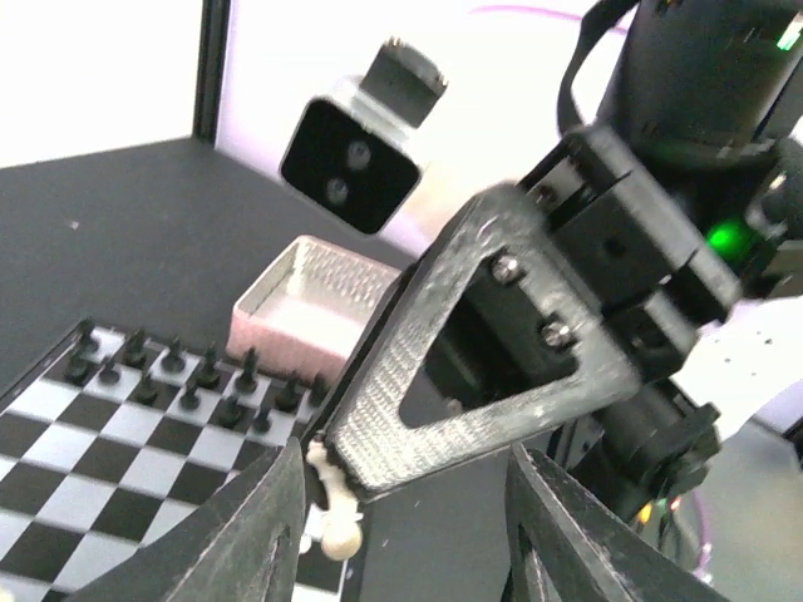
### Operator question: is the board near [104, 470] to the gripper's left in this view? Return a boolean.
True

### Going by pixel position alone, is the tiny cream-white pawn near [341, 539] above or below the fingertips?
Below

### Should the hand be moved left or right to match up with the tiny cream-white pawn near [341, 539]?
left

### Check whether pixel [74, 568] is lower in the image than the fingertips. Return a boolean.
True

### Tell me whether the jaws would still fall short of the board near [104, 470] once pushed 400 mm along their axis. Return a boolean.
False

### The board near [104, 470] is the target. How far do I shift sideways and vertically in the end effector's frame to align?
Left: 201 mm, then down: 168 mm

